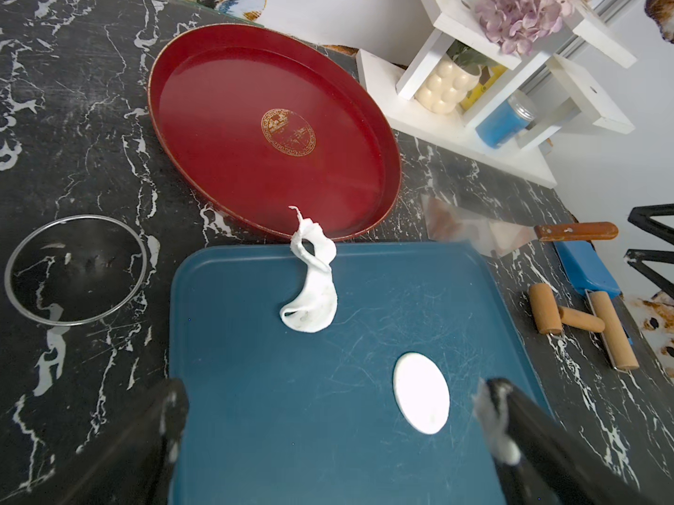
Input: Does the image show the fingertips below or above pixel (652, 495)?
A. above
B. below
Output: A. above
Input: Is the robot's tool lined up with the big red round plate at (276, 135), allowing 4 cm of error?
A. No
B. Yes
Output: A. No
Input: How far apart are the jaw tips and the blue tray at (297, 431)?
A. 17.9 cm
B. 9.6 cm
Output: A. 17.9 cm
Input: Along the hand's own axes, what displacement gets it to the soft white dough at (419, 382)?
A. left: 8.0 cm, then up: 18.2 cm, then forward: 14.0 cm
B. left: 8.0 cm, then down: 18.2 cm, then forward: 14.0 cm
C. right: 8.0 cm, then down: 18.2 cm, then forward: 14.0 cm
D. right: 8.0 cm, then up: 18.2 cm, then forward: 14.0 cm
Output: C. right: 8.0 cm, then down: 18.2 cm, then forward: 14.0 cm
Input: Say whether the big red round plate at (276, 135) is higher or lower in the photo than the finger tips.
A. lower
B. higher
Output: B. higher
